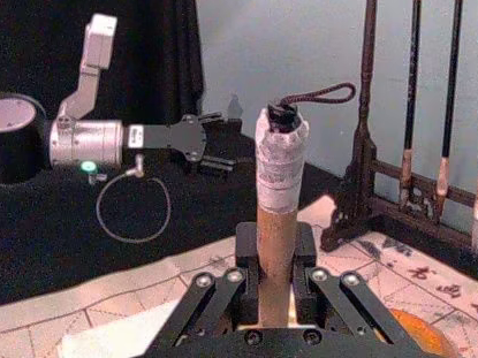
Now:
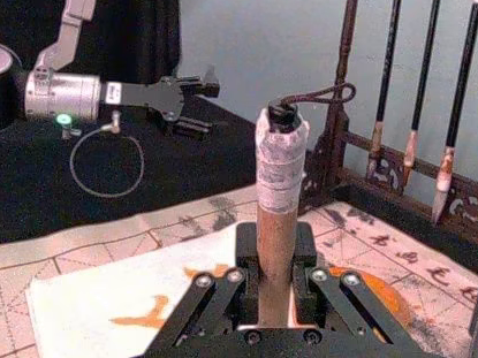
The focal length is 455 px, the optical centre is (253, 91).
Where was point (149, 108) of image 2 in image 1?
[171, 150]
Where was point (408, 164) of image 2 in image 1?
[441, 192]
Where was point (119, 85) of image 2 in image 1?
[141, 128]
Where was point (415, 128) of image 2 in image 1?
[446, 154]
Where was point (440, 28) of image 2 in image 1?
[464, 47]
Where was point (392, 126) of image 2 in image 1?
[421, 152]
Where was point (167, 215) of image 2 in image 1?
[197, 257]
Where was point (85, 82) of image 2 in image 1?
[107, 127]
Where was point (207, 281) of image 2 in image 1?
on the gripper
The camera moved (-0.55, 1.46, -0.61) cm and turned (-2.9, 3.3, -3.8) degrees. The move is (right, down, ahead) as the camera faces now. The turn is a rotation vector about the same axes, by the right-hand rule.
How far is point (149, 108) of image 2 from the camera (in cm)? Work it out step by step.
In image 1: (171, 150)
Lens distortion: small
Corrected for the turn = (171, 150) rotated by (2.9, -3.3, 3.8) degrees = (141, 121)
Disparity in y = 121 - 108 = 13 px
Pixels from centre = 121 - 91 = 30 px
Depth = (focal length · move down - pixels from centre · move ahead) / disparity = (455 · 1.46 - 30 · (-0.61)) / 13 = (664.3 - (-18.3)) / 13 = 682.6 / 13 = 52.5 cm
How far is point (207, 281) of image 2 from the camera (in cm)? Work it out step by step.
In image 1: it moves with the camera, so can't triangulate
Depth by eye ≈ 13.3 cm
